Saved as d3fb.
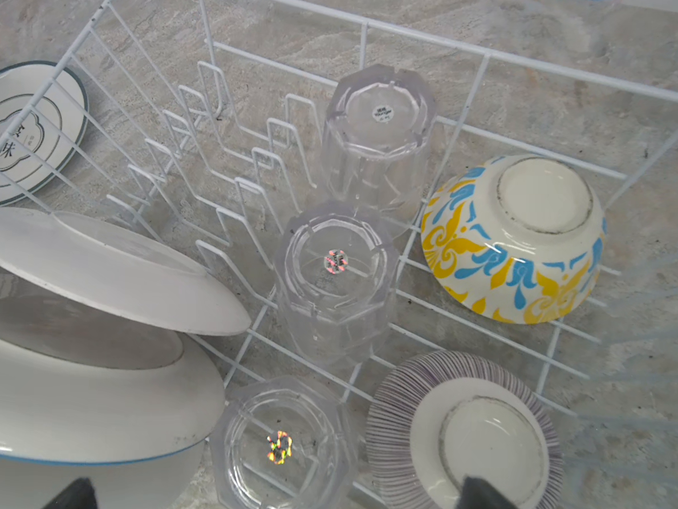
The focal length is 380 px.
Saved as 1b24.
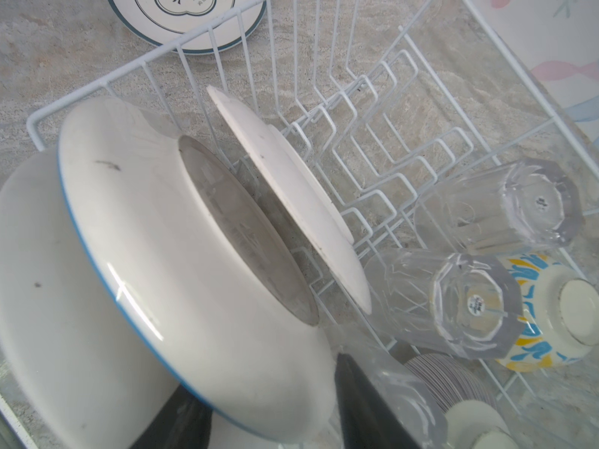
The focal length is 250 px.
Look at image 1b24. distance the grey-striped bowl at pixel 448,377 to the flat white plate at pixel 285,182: 22.8 centimeters.
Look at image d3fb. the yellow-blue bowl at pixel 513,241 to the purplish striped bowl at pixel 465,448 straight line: 12.0 centimeters.
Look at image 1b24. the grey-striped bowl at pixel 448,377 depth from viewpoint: 23.0 centimeters.
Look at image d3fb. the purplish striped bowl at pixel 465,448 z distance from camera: 20.2 centimeters.
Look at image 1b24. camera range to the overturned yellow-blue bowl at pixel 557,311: 23.8 centimeters.
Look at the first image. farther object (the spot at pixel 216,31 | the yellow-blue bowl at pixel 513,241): The spot at pixel 216,31.
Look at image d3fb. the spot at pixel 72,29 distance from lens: 45.3 centimeters.
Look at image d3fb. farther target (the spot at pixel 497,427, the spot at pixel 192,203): The spot at pixel 192,203.
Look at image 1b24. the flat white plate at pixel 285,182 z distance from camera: 10.8 centimeters.
